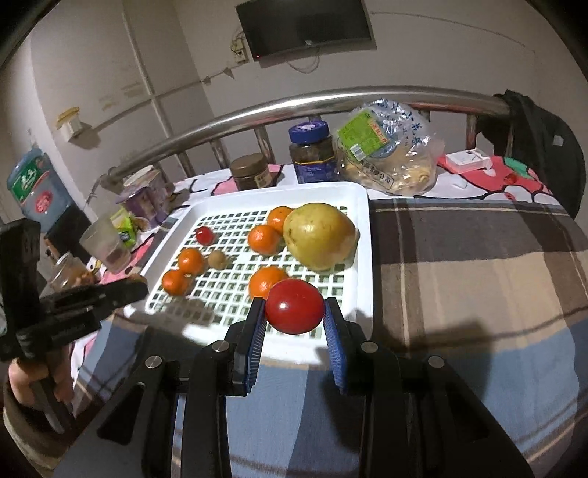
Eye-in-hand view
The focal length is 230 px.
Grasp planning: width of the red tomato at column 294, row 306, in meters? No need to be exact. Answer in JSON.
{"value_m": 0.03}
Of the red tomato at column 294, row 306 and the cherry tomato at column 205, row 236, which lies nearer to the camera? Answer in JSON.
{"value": "red tomato"}
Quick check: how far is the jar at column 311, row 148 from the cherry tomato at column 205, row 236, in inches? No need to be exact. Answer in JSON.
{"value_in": 8}
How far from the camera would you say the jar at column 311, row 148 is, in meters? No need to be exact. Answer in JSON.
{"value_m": 0.31}
